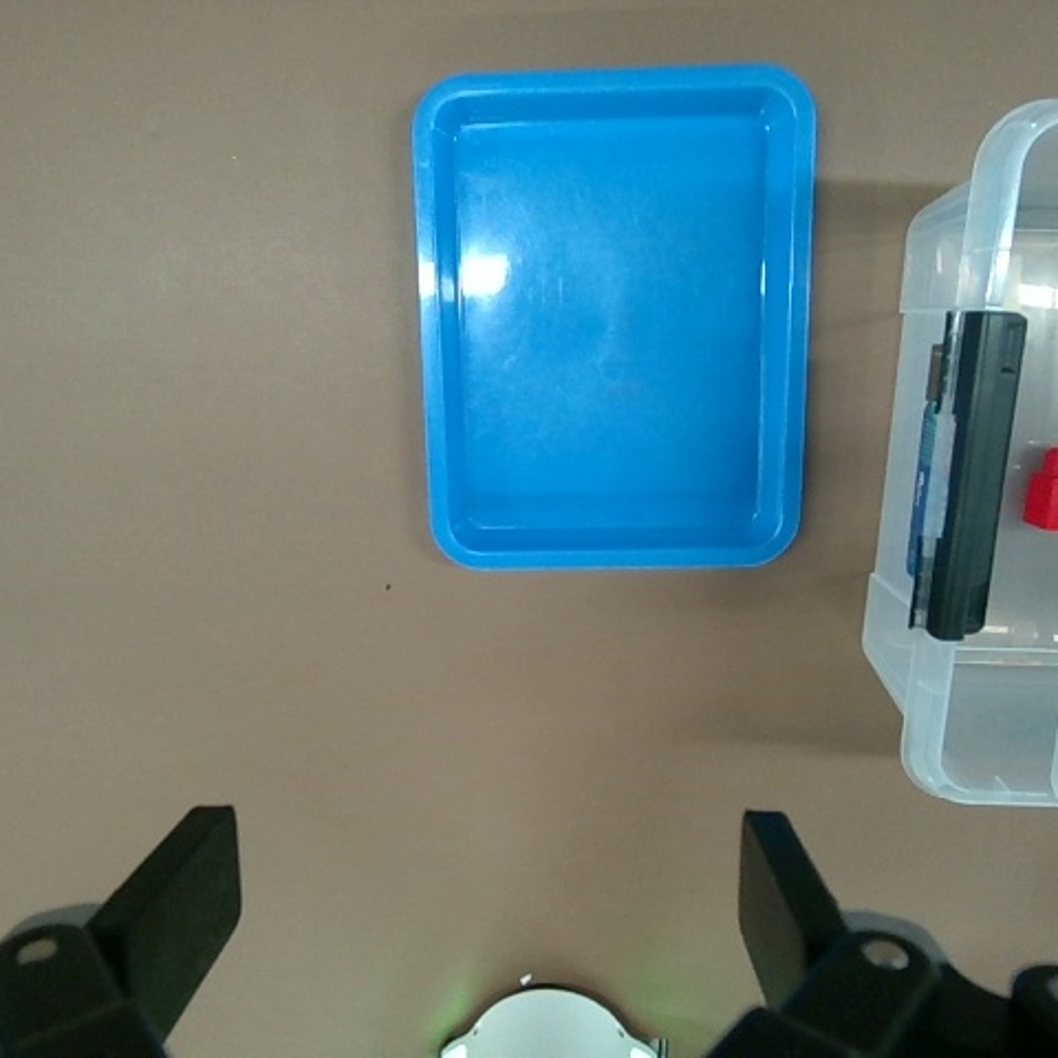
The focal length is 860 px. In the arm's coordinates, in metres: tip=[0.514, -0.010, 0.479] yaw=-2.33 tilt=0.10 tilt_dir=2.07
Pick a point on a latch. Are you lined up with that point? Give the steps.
Latch: at (975, 472)
Where the gripper would land: (548, 502)
Offset right in the picture ~ 0.233 m
Offset up in the picture ~ 0.038 m
Picture right, in the arm's axes = (cos(yaw), sin(yaw)) = (cos(-2.33), sin(-2.33)) = (-0.688, -0.725)
Picture up, in the arm's axes = (-sin(yaw), cos(yaw)) = (0.725, -0.688)
Move = offset right * picture right + offset up * picture up = 0.233 * (-0.688, -0.725) + 0.038 * (0.725, -0.688) = (-0.133, -0.195) m
Target = tip + move = (0.514, -0.010) + (-0.133, -0.195) = (0.381, -0.205) m
Length of the move = sqrt((-0.133)**2 + (-0.195)**2) = 0.236 m
Lined up (within 0.02 m)? 0.236 >= 0.02, so no
